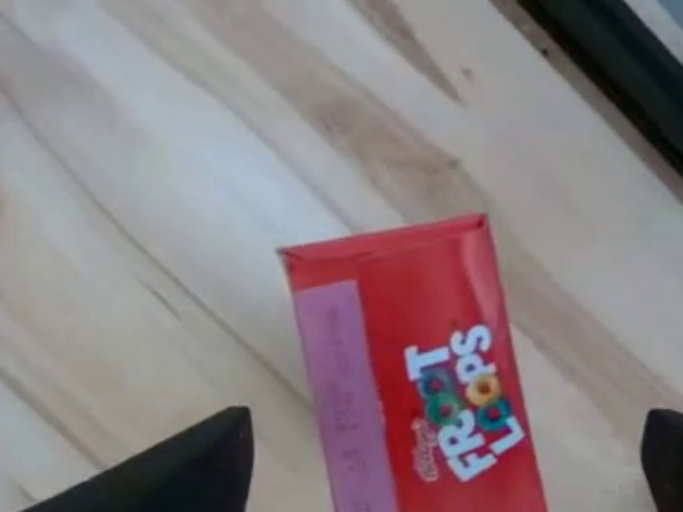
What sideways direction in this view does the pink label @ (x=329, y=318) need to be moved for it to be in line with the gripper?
right
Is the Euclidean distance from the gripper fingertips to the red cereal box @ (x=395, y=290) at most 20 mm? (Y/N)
N
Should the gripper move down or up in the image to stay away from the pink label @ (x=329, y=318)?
down
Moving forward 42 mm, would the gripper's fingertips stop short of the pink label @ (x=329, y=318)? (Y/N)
N
